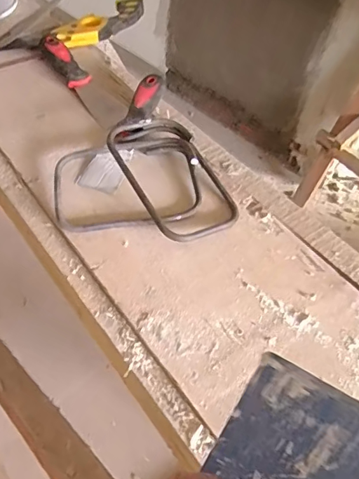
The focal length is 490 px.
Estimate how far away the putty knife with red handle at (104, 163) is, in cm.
60.1
